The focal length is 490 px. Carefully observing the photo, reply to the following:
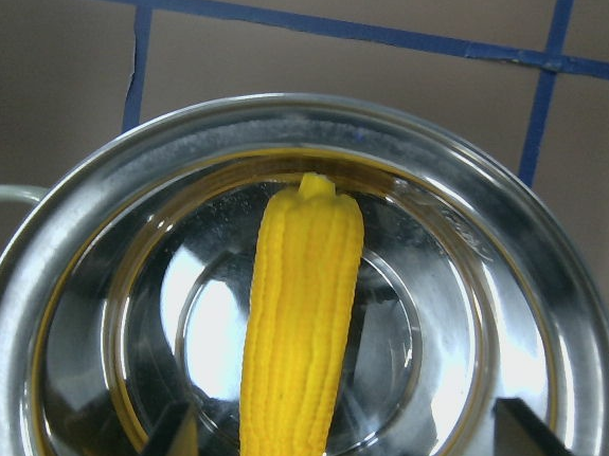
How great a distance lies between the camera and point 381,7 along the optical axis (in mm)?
292

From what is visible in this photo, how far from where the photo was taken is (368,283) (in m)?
0.269

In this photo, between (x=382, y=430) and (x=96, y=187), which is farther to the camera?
(x=382, y=430)

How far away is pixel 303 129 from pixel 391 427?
17.7 cm

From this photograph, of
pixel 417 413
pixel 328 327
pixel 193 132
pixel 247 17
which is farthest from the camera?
pixel 247 17

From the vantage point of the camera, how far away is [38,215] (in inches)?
6.85

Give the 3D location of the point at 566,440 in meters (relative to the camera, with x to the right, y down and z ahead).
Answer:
(0.101, 0.082, 0.187)

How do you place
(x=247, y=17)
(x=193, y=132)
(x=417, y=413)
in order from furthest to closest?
(x=247, y=17) > (x=417, y=413) > (x=193, y=132)

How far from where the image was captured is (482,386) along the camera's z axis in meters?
0.246

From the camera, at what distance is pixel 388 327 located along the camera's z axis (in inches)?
10.61

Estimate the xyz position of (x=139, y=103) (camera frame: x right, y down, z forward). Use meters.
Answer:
(-0.101, -0.076, 0.301)

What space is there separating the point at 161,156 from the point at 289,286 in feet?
0.246

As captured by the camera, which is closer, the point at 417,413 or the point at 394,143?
the point at 394,143

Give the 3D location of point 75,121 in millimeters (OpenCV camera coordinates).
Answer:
(-141, -66, 303)

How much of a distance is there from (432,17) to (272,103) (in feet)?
0.549

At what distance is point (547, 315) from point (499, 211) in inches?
1.77

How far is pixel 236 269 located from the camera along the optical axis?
0.881 feet

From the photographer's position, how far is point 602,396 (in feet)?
0.588

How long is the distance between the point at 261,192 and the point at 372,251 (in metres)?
0.067

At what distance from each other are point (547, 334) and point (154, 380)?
0.634 ft

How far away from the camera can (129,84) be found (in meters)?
0.299

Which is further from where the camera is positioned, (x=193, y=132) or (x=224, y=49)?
(x=224, y=49)

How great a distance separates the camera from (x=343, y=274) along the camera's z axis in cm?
21.2
